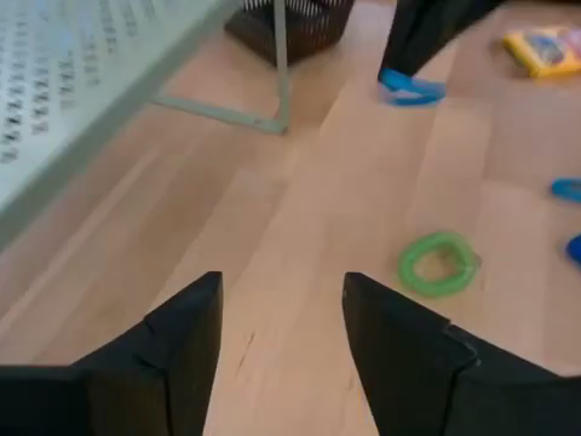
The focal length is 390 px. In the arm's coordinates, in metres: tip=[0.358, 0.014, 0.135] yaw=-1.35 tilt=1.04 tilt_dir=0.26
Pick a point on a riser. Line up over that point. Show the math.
Riser: pixel (1, 109)
Going straight down, the gripper lands at: (282, 417)
Gap right in the image ≈ -0.113 m
Gap up in the image ≈ 0.086 m
Image right, in the arm's axes = (cos(yaw), sin(yaw)) = (cos(-1.35), sin(-1.35)) = (0.219, -0.976)
Image up, in the arm's axes = (-sin(yaw), cos(yaw)) = (0.976, 0.219)
Move = gap right × image right + gap up × image up = -0.113 × (0.219, -0.976) + 0.086 × (0.976, 0.219) = (0.059, 0.129) m
New position = tip + move = (0.358, 0.014) + (0.059, 0.129) = (0.417, 0.143) m
Distance to move = √(0.059² + 0.129²) = 0.142 m
Lined up already (within 0.02 m)? 0.142 ≥ 0.02, so no
